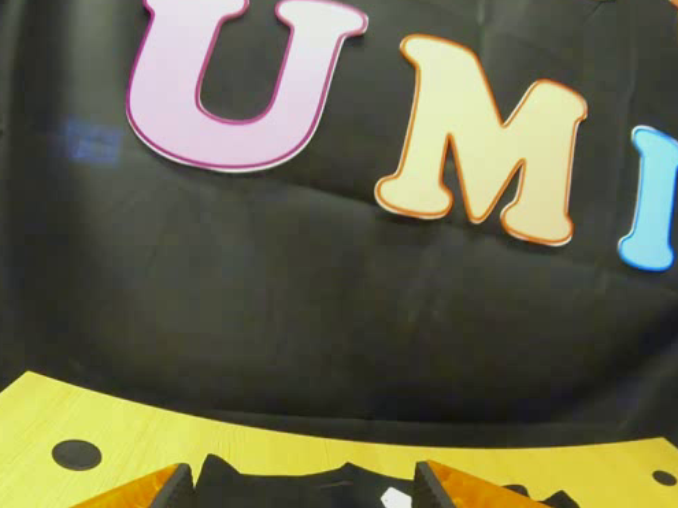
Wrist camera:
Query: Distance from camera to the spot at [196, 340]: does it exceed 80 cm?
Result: Nope.
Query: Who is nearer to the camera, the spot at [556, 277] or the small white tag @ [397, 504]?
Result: The small white tag @ [397, 504], it seems.
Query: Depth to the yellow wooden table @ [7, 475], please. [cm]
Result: Depth: 25.2 cm.
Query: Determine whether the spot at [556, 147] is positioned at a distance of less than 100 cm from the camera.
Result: Yep.
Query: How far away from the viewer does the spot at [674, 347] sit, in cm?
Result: Somewhere near 66.3 cm.
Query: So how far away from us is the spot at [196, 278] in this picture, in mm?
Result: Around 528 mm.
